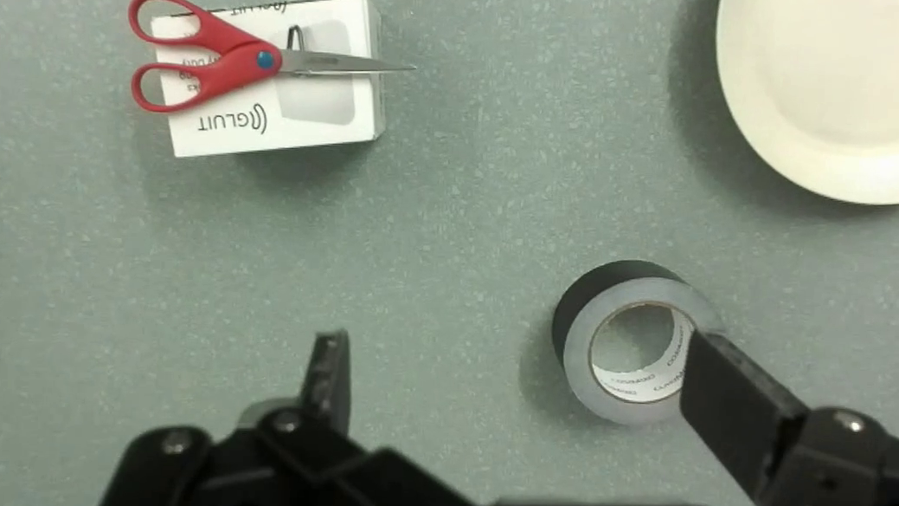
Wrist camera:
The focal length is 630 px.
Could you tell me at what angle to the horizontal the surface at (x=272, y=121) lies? About 3 degrees.
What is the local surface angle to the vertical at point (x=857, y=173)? About 49 degrees.
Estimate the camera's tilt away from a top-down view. About 14 degrees.
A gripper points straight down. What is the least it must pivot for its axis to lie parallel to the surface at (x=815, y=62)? About 88 degrees.
